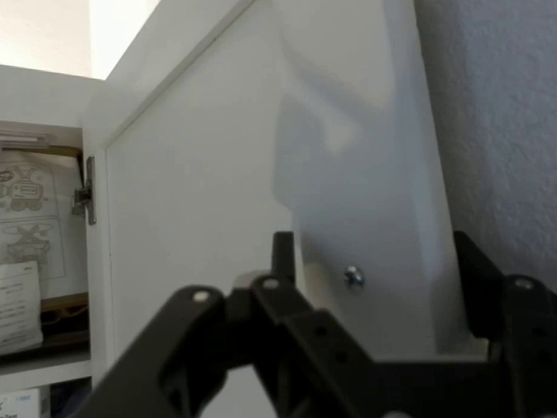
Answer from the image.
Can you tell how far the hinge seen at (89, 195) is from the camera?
Estimated at 433 mm.
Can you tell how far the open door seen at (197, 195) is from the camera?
Estimated at 264 mm.
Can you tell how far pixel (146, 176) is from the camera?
Estimated at 329 mm.
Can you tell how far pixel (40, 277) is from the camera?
Estimated at 475 mm.
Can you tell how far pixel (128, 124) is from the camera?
Estimated at 353 mm.
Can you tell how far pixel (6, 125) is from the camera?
Estimated at 431 mm.
